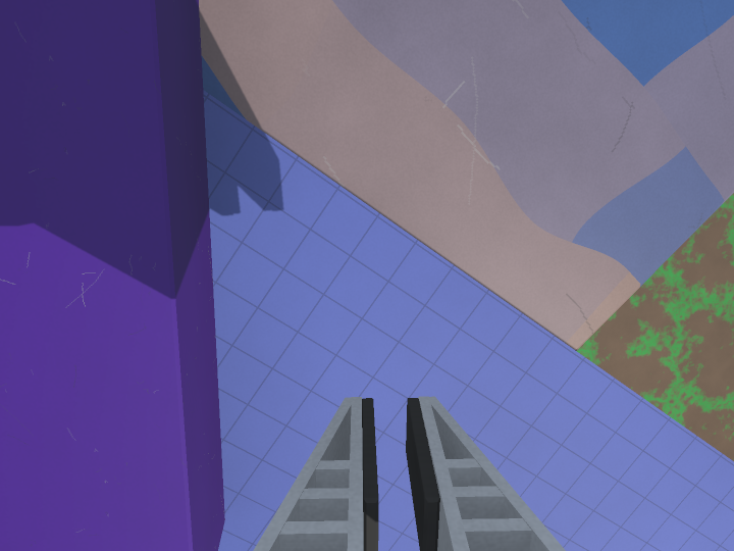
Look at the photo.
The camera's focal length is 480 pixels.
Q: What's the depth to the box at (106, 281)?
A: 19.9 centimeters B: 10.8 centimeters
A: B
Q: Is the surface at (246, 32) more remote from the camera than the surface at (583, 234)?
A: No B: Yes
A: A
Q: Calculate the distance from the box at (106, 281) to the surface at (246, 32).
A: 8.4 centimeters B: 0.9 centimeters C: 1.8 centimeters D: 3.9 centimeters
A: A
